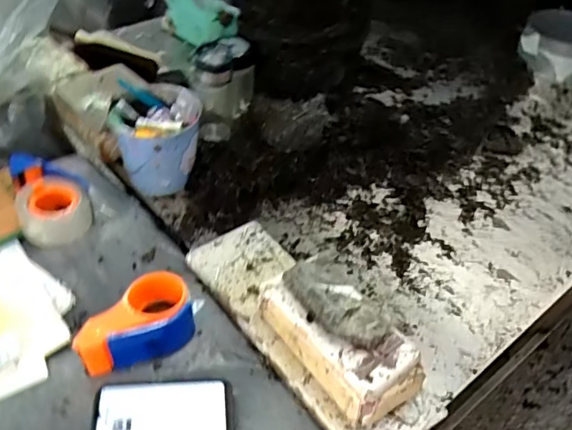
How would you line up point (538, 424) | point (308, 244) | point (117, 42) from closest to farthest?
point (308, 244), point (117, 42), point (538, 424)

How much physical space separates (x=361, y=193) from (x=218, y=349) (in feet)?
1.340

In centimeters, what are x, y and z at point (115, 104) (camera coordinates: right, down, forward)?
(-28.4, -18.3, 82.7)

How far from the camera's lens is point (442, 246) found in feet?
2.769

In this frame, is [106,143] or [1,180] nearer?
[1,180]

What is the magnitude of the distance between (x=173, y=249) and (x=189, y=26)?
26.29 inches

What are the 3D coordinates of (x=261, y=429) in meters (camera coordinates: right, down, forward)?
(-0.029, 0.258, 0.589)

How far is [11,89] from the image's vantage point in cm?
93.5

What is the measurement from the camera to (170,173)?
0.850 m

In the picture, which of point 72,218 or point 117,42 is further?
point 117,42

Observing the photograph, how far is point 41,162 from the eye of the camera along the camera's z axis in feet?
2.558

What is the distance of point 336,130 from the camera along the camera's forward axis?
92.0cm

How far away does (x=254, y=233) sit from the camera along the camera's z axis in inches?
31.07

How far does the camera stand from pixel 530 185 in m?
0.970

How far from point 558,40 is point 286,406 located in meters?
1.125

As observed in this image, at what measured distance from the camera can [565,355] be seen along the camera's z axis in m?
1.510

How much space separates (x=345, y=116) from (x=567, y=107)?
567mm

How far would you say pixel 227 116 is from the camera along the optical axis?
951 mm

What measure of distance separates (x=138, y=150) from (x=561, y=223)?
0.733 metres

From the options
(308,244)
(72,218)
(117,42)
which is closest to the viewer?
(72,218)

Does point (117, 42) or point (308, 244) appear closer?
point (308, 244)

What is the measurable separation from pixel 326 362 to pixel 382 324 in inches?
3.17

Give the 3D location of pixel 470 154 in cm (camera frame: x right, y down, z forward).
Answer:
(35.8, -11.6, 101.5)
